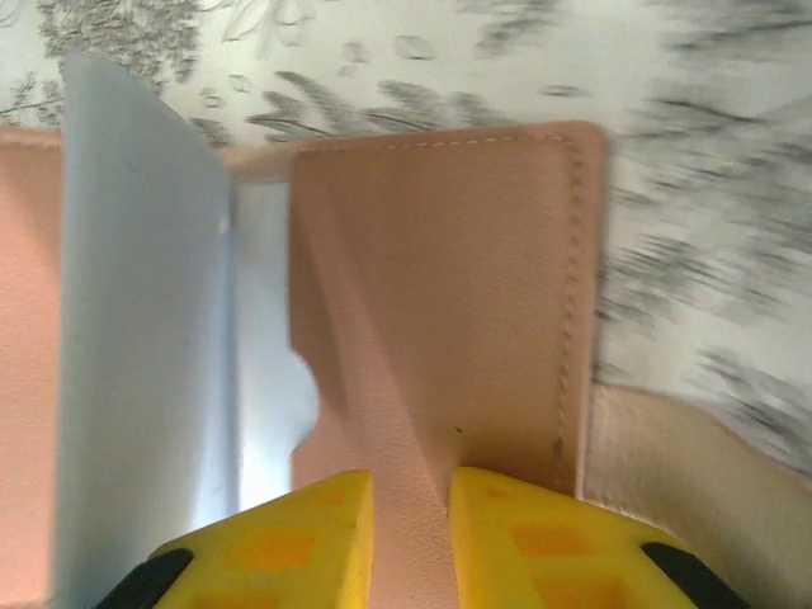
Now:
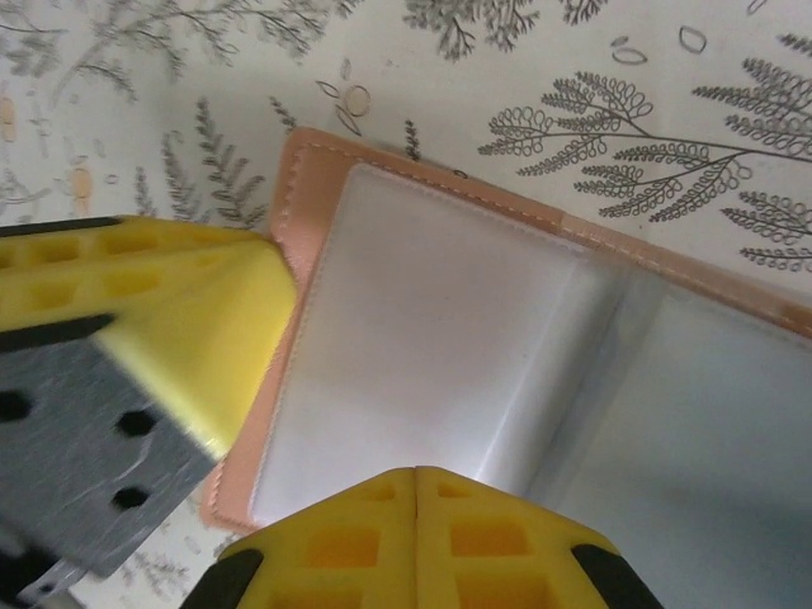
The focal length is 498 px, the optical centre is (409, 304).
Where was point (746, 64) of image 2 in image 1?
[266, 95]
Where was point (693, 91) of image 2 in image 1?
[246, 120]
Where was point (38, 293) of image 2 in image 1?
out of view
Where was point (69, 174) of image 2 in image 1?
out of view
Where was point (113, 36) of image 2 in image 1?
out of view
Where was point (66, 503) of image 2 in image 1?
out of view
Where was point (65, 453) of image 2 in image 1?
out of view
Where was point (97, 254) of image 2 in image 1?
out of view
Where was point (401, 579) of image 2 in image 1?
on the gripper
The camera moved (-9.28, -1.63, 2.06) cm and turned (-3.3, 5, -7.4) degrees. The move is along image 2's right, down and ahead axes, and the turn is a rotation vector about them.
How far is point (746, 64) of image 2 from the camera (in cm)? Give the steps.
Same point in image 1: (266, 95)
Lens distortion: small
With the camera's turn undone = (266, 95) rotated by (3.3, -5, 7.4) degrees = (245, 33)
Disparity in x = 245 − 746 = -501 px
Pixels from centre = 245 − 409 = -164 px
Depth = (focal length × move right − pixels from centre × move ahead) / disparity = (498 × (-9.28) − (-164) × 2.06) / (-501) = (-4621.44 − (-337.84)) / (-501) = -4283.6 / (-501) = 8.6 cm
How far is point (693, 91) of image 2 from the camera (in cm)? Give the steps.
Same point in image 1: (246, 120)
Lens distortion: small
With the camera's turn undone = (246, 120) rotated by (3.3, -5, 7.4) degrees = (220, 57)
Disparity in x = 220 − 693 = -473 px
Pixels from centre = 220 − 409 = -189 px
Depth = (focal length × move right − pixels from centre × move ahead) / disparity = (498 × (-9.28) − (-189) × 2.06) / (-473) = (-4621.44 − (-389.34)) / (-473) = -4232.1 / (-473) = 8.9 cm
